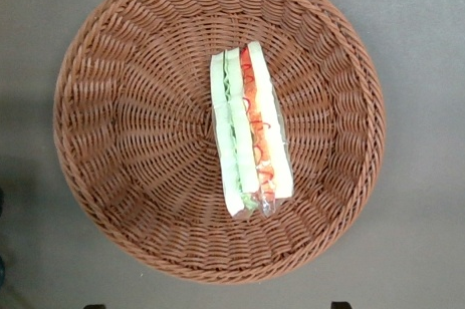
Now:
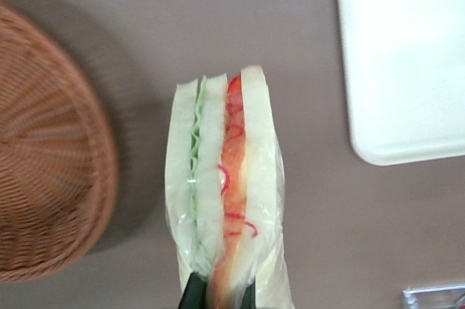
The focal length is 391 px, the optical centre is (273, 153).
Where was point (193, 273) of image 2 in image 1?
moved
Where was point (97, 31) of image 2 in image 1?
[371, 52]
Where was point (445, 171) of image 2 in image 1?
out of view
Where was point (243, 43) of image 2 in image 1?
out of view
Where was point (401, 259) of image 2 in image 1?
out of view
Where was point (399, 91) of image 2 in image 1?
out of view
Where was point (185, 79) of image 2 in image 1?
[433, 116]
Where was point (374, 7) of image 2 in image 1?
out of view
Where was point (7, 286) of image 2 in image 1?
[156, 283]
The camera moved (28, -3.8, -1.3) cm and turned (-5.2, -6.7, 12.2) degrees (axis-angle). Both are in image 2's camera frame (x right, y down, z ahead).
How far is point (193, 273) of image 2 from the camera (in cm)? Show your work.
Match in image 1: it moved, so can't triangulate
Depth by eye ~ 15.5 cm
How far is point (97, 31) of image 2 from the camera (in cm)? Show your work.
Match in image 1: (371, 52)
Lens distortion: small
Without the rotation = (371, 52) rotated by (5.2, 6.7, -12.2) degrees = (395, -16)
Parallax in x = 395 - 97 = 298 px
Pixels from centre = 395 - 273 = 122 px
Depth = (focal length * move right - pixels from centre * move ahead) / parallax = (391 * 28 - 122 * (-1.3)) / 298 = (10948 - (-158.6)) / 298 = 11106.6 / 298 = 37.3 cm
